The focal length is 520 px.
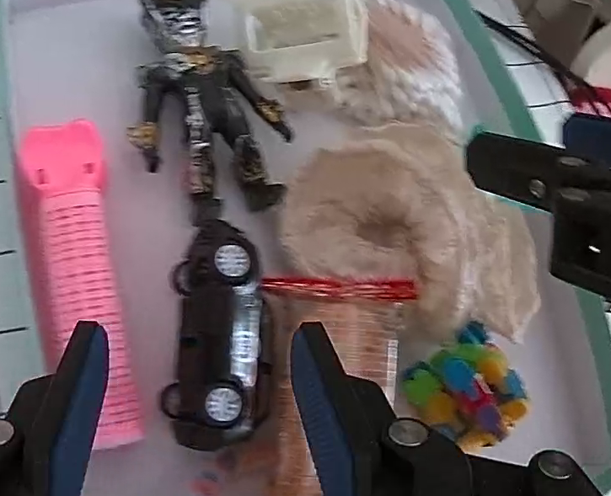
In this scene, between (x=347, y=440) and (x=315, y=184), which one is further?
(x=315, y=184)

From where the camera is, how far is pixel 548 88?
0.292 m

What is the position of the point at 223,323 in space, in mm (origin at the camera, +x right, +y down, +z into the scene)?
(-24, 23, 154)

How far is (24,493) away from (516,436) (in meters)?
0.208

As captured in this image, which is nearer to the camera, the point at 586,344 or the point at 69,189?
the point at 69,189

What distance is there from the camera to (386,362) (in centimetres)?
16.4

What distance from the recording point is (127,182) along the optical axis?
18.4 centimetres

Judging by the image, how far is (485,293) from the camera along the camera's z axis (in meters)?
0.183

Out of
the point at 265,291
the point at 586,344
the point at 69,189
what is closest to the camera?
the point at 69,189

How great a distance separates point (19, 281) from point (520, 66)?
296 millimetres

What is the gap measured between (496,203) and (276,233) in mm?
96

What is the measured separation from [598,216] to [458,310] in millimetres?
89

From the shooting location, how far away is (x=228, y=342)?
151mm

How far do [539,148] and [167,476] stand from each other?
6.11 inches

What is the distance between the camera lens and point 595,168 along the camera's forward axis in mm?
112

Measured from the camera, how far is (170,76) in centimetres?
17.6

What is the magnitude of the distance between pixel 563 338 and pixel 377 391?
0.596 ft

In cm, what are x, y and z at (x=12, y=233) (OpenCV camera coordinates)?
(-10.6, -0.4, 16.8)

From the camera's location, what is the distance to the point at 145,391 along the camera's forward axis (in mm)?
166

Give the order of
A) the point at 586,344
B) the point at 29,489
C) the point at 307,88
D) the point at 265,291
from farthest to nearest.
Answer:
the point at 586,344 > the point at 307,88 > the point at 265,291 > the point at 29,489

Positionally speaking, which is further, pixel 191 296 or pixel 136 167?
pixel 136 167

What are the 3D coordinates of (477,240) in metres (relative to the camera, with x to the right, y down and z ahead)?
(0.060, -0.002, 0.173)

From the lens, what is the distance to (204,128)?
17.5 cm
